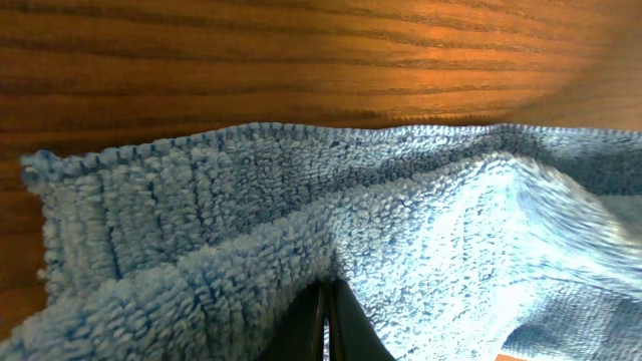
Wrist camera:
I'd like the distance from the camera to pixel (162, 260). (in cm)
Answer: Its depth is about 6.7 cm.
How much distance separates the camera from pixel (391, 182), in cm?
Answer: Close to 9.6 cm.
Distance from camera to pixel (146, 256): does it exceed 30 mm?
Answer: yep
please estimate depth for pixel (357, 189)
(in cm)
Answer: Its depth is about 9.0 cm.
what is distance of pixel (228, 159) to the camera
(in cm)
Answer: Its depth is about 6.9 cm.
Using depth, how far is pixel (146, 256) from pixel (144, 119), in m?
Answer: Just about 0.027 m.
